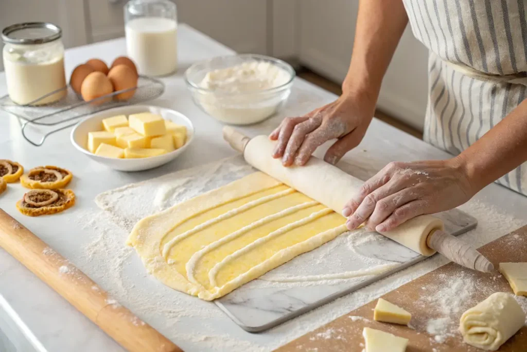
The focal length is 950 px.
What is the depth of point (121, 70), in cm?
158.9
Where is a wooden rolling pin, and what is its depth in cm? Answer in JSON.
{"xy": [339, 194], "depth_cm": 129.3}
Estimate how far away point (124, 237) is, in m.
1.259
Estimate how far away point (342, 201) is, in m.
1.285
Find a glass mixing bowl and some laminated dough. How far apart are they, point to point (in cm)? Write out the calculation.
Glass mixing bowl: at (238, 99), depth ~ 150.8 cm
Laminated dough: at (231, 235), depth ~ 124.9 cm
Offset across the image ~ 20.0 cm
Depth offset = 150.8 - 124.9 = 25.9 cm
Total distance = sqrt(offset across the image**2 + depth offset**2) = sqrt(20.0**2 + 25.9**2) = 32.7 cm
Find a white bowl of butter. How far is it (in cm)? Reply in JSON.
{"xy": [132, 151], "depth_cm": 139.5}
